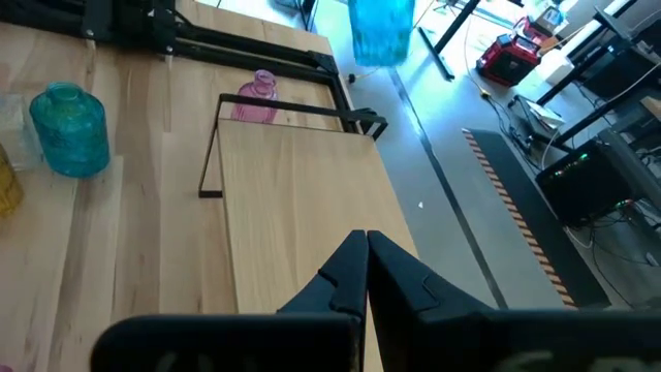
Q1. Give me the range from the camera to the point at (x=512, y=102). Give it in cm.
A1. 325.3 centimeters.

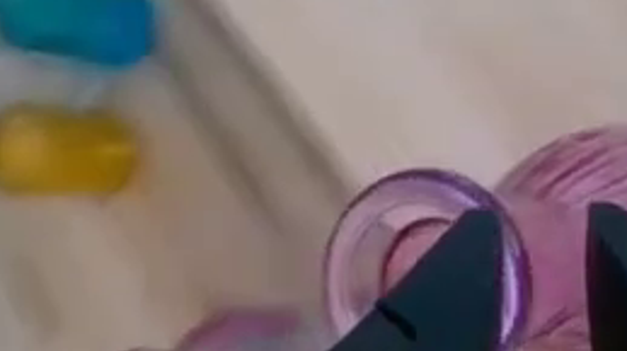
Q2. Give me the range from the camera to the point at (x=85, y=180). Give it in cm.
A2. 56.9 centimeters.

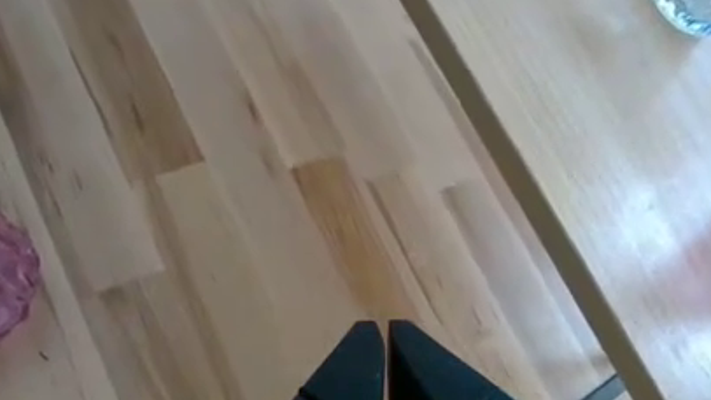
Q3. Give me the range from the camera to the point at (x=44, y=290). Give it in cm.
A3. 25.4 centimeters.

